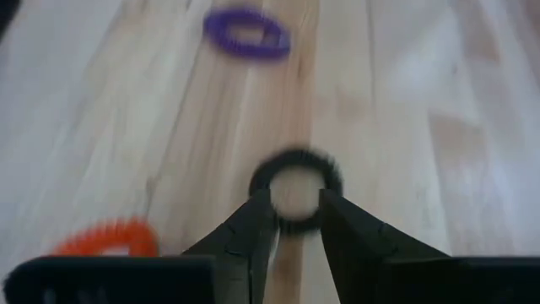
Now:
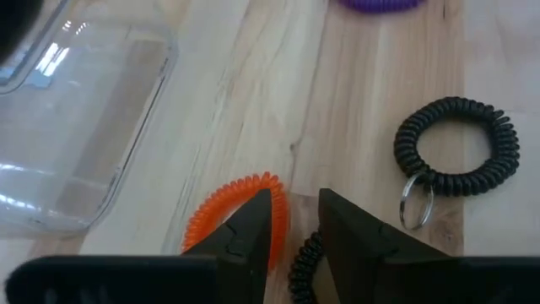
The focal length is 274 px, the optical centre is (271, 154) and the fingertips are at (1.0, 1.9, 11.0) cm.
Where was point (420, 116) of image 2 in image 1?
[273, 162]
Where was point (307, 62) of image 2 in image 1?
[174, 94]
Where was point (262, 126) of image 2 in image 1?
[116, 159]
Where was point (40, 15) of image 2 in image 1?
out of view
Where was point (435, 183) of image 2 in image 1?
[281, 228]
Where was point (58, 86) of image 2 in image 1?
out of view
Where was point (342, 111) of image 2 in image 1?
[204, 150]
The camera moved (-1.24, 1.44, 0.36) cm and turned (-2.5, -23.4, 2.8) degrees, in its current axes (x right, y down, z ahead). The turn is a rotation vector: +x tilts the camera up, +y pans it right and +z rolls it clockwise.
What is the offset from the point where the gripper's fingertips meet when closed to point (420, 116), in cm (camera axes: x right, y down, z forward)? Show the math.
Match in image 1: (273, 162)
Lens distortion: small
Without the rotation = (273, 162) rotated by (2.5, 23.4, -2.8) degrees = (392, 147)
Parallax in y = 147 − 116 = 31 px
Pixels from centre = 147 − 154 = -7 px
Depth = (focal length × move down − pixels from centre × move ahead) ÷ parallax = (274 × 1.44 − (-7) × 0.36) ÷ 31 = (394.56 − (-2.52)) ÷ 31 = 397.08 ÷ 31 = 12.8 cm
Right of the camera = (x − centre x) × depth ÷ focal length = (420 − 271) × 12.8 ÷ 274 = 7.0 cm
Down from the camera = (y − centre y) × depth ÷ focal length = (116 − 154) × 12.8 ÷ 274 = -1.8 cm
Offset = (right, down, depth) − fingertips = (7.0, -1.8, 12.8) − (1.0, 1.9, 11.0) = (6.0, -3.7, 1.8) cm
Would the fingertips close on that exact spot? no
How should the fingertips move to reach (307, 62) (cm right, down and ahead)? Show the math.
Match in image 1: (174, 94)
Lens distortion: small
Without the rotation = (174, 94) rotated by (2.5, 23.4, -2.8) degrees = (286, 87)
Parallax in y = 87 − 62 = 25 px
Pixels from centre = 87 − 154 = -67 px
Depth = (focal length × move down − pixels from centre × move ahead) ÷ parallax = (274 × 1.44 − (-67) × 0.36) ÷ 25 = (394.56 − (-24.12)) ÷ 25 = 418.68 ÷ 25 = 16.7 cm
Right of the camera = (x − centre x) × depth ÷ focal length = (307 − 271) × 16.7 ÷ 274 = 2.2 cm
Down from the camera = (y − centre y) × depth ÷ focal length = (62 − 154) × 16.7 ÷ 274 = -5.6 cm
Offset = (right, down, depth) − fingertips = (2.2, -5.6, 16.7) − (1.0, 1.9, 11.0) = (1.2, -7.5, 5.7) cm
Would the fingertips close on that exact spot? no
